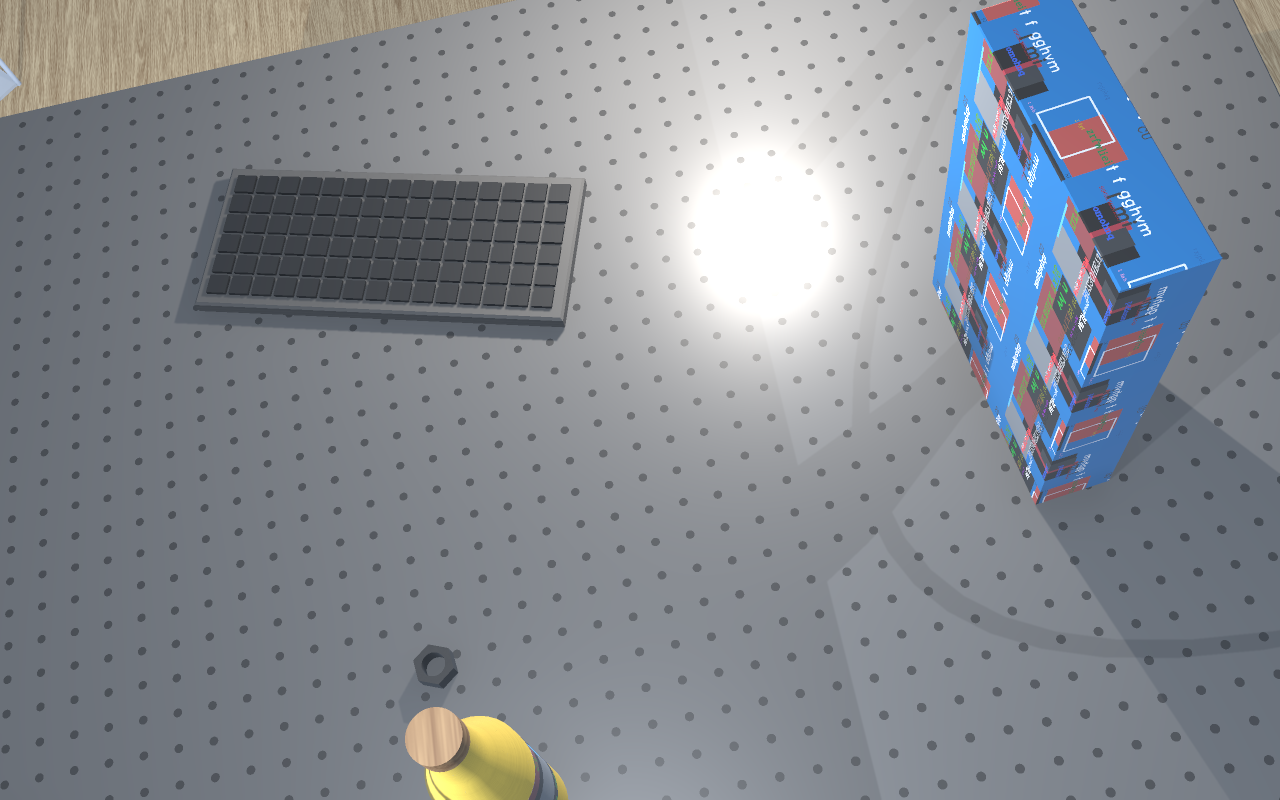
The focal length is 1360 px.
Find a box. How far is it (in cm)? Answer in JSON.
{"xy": [1062, 245], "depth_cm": 73.1}
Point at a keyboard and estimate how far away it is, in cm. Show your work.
Pixel: (395, 246)
Endpoints: (213, 237), (576, 252)
Apparent size = sqrt((576 - 213)^2 + (252 - 237)^2) = 363 px
Actual size: about 30.0 cm
Distance from the camera = focal length * actual size / apparent size = 1360 * 30.0 / 363 = 112.4 cm
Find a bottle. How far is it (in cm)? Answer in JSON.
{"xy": [478, 759], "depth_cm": 72.6}
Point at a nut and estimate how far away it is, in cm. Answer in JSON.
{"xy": [425, 660], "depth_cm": 94.4}
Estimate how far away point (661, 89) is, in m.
1.135
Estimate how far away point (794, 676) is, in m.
0.916
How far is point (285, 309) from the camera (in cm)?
107.6
